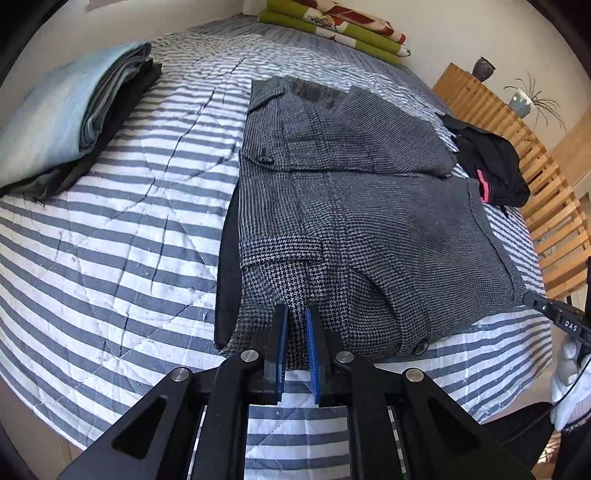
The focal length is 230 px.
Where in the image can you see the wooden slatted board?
(517, 147)

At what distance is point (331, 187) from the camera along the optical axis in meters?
0.197

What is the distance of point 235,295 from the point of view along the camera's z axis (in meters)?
0.150

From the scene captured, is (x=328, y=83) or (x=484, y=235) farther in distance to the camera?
(x=328, y=83)

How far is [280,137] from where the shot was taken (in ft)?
0.717

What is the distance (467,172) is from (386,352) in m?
0.487

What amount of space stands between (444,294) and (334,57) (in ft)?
2.688

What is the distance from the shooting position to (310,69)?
1.324 feet

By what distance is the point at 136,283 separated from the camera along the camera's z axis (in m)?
0.135

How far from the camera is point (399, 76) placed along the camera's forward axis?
0.792 metres

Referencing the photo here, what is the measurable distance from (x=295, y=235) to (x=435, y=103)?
1119mm

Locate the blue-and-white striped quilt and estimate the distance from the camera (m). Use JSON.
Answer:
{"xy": [129, 240], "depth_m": 0.146}

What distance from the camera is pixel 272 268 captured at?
0.138 m

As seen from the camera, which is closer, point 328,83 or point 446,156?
point 446,156

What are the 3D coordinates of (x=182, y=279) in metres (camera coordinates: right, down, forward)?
(-0.082, 0.022, 0.148)

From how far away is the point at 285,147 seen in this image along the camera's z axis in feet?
0.699

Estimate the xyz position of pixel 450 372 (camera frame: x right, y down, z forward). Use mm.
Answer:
(162, 131, 172)

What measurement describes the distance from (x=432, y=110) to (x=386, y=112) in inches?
21.08

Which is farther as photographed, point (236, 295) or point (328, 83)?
point (328, 83)
